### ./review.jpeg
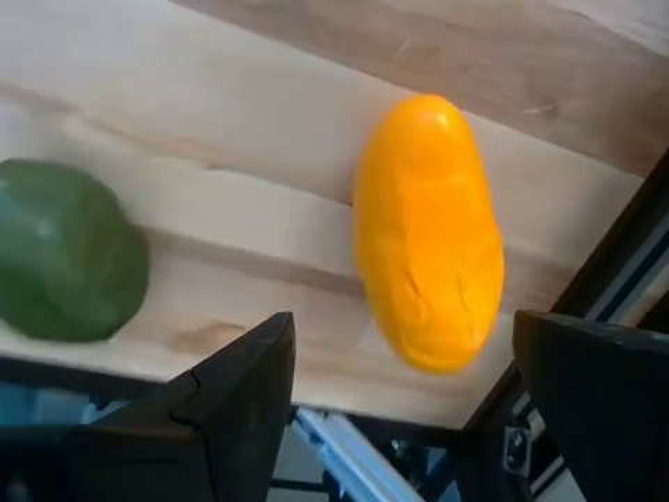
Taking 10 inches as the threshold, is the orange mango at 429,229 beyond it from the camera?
Nope.
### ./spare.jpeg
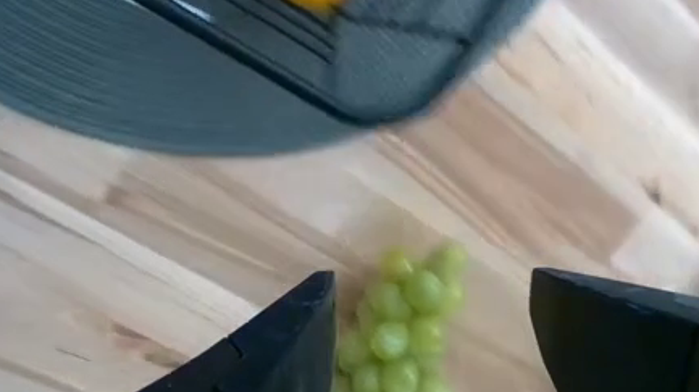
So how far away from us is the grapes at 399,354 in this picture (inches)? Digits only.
9.6
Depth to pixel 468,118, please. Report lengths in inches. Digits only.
10.9
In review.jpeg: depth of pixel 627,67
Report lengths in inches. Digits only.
6.4
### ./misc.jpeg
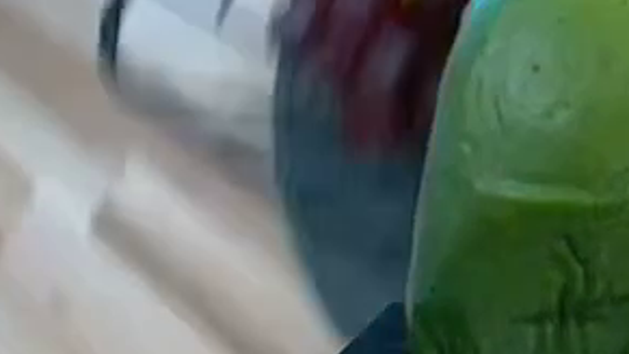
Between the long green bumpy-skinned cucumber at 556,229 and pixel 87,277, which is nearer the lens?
long green bumpy-skinned cucumber at 556,229
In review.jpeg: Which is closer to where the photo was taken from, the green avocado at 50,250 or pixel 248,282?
green avocado at 50,250
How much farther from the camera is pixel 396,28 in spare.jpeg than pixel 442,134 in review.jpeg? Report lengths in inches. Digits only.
4.9
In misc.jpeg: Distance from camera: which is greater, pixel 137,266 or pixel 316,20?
pixel 137,266
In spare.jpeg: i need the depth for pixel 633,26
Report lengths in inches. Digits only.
10.8
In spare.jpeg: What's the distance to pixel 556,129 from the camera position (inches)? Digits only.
11.2
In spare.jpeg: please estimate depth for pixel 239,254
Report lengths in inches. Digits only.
11.0
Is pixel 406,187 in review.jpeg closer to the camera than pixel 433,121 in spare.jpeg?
Yep.
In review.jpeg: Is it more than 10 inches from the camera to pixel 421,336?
Nope.
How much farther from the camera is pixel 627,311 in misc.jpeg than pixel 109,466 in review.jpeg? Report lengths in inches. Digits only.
1.2
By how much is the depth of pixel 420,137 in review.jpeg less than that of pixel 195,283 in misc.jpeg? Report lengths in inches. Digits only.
8.4
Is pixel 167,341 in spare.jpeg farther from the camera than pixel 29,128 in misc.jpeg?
Nope.
